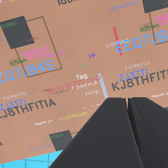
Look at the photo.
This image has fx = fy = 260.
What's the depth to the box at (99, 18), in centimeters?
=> 14.8 cm.
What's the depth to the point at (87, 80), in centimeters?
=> 16.6 cm.
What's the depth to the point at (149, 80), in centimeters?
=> 16.3 cm.
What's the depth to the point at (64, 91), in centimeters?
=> 17.0 cm.
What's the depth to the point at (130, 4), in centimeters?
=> 14.3 cm.
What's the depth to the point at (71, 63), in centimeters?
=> 16.1 cm.
